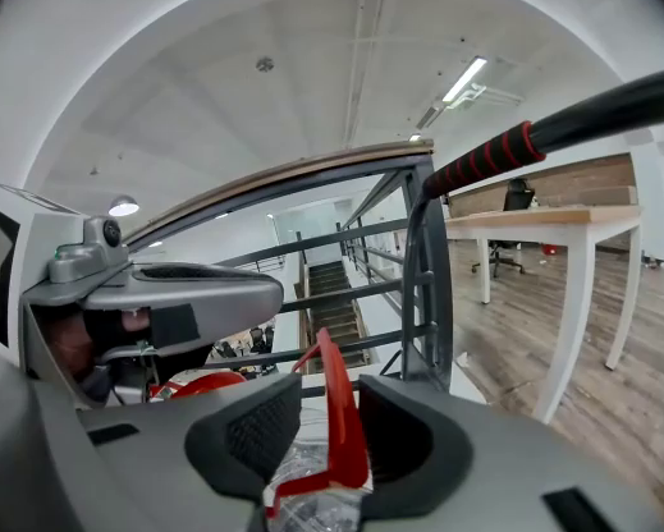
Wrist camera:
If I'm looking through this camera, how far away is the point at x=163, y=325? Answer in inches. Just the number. 2.9
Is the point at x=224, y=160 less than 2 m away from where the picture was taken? nope
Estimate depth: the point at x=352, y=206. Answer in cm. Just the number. 701.8
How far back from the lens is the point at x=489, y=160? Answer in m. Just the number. 0.159
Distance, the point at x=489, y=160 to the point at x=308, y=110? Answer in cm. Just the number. 466.2
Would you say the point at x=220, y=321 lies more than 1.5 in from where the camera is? yep
